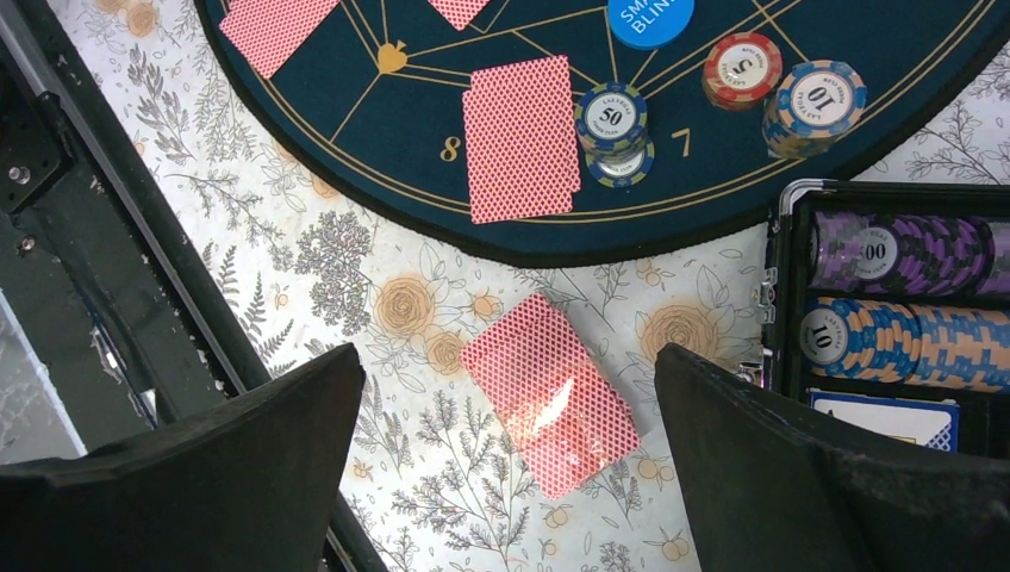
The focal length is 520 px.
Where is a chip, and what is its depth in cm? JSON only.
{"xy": [741, 76], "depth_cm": 28.4}
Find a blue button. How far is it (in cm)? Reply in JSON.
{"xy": [643, 24], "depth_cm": 30.6}
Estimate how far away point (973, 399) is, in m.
0.247
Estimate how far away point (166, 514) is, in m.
0.066
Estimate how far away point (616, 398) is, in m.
0.289
